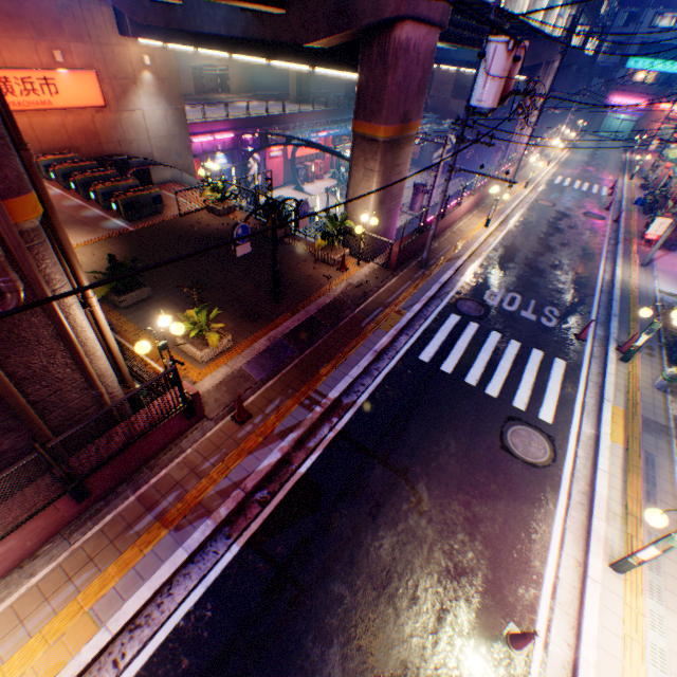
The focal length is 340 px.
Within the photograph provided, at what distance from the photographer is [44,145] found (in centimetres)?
1773

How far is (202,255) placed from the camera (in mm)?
13820

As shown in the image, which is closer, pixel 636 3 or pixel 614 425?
pixel 614 425

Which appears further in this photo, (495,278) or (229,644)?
(495,278)

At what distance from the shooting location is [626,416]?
9602 mm

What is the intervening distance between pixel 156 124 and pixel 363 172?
1667 cm

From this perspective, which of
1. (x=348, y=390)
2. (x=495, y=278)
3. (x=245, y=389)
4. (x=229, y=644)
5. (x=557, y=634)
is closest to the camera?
(x=229, y=644)

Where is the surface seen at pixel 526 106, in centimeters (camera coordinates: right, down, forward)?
(559, -691, 1007)

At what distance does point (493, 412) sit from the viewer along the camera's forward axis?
31.3 ft

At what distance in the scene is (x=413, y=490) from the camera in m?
7.62

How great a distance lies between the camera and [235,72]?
5022 centimetres

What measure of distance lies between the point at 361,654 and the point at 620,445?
8.06 m

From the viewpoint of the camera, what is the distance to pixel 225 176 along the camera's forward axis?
1273 inches

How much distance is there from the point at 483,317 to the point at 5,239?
1319cm

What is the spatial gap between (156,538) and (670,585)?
384 inches

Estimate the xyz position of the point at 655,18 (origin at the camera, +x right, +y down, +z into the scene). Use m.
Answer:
(43.70, -44.13, 46.69)

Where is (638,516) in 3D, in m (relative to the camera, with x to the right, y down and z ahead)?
(6.57, 3.91, 7.42)

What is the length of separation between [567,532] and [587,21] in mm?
55384

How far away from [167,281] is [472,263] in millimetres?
13370

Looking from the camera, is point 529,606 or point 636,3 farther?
point 636,3

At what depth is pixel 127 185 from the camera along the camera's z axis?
16.2m

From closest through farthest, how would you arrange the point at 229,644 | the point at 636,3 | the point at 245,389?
1. the point at 229,644
2. the point at 245,389
3. the point at 636,3

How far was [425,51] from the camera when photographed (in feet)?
39.2
